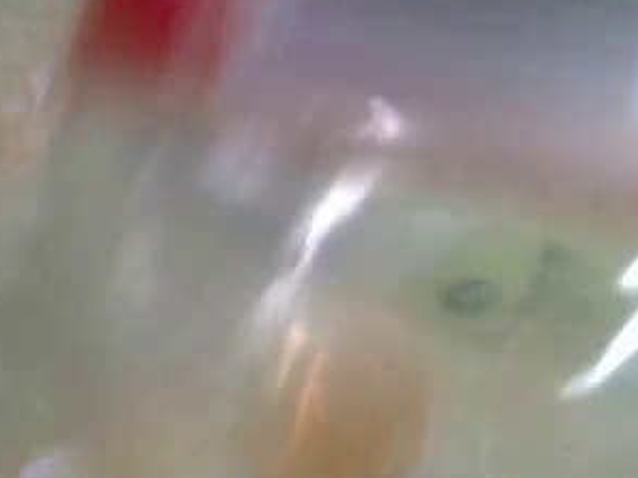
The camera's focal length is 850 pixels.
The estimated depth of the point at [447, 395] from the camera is 26.8 cm.
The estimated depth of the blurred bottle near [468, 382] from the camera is 27.1 cm.
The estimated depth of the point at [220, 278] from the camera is 26.3 cm.
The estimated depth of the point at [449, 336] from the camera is 27.4 cm.
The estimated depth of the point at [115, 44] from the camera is 27.8 cm.
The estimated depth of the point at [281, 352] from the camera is 26.0 cm.
